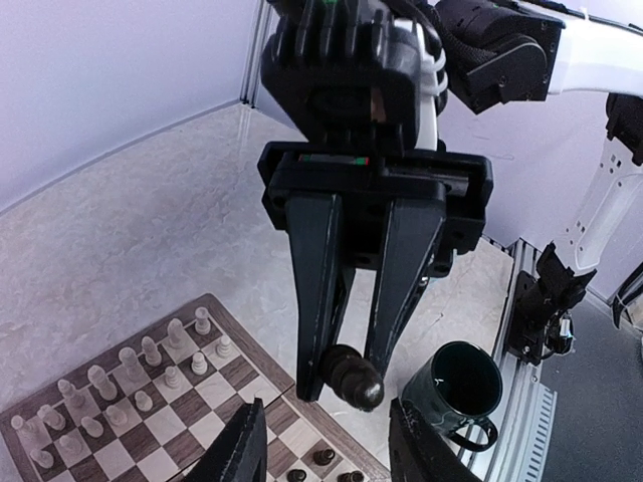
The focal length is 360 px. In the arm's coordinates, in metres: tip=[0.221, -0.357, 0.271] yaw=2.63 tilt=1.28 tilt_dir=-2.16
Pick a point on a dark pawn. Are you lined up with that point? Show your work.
Dark pawn: at (354, 379)
Spot straight below the gripper: below the image
Offset right in the image ≈ 0.006 m
Offset up in the image ≈ 0.008 m
Image right, in the arm's axes = (cos(yaw), sin(yaw)) = (cos(2.63), sin(2.63)) = (-0.872, 0.490)
Image up, in the arm's axes = (-sin(yaw), cos(yaw)) = (-0.490, -0.872)
Move = offset right × image right + offset up × image up = 0.006 × (-0.872, 0.490) + 0.008 × (-0.490, -0.872) = (-0.009, -0.004) m
Goal = tip + move = (0.221, -0.357) + (-0.009, -0.004) = (0.212, -0.361) m
Distance to move = √((-0.009)² + (-0.004)²) = 0.010 m
Lined up (within 0.02 m)? 0.010 < 0.02, so yes
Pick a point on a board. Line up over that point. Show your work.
Board: at (162, 442)
Spot straight below the gripper: below the image
Offset right in the image ≈ -0.092 m
Offset up in the image ≈ 0.033 m
Image right, in the arm's axes = (cos(yaw), sin(yaw)) = (cos(2.63), sin(2.63)) = (-0.872, 0.490)
Image up, in the arm's axes = (-sin(yaw), cos(yaw)) = (-0.490, -0.872)
Move = offset right × image right + offset up × image up = -0.092 × (-0.872, 0.490) + 0.033 × (-0.490, -0.872) = (0.064, -0.074) m
Goal = tip + move = (0.221, -0.357) + (0.064, -0.074) = (0.285, -0.431) m
Distance to move = √(0.064² + (-0.074)²) = 0.098 m
Already lined up (within 0.02 m)? 0.098 ≥ 0.02, so no
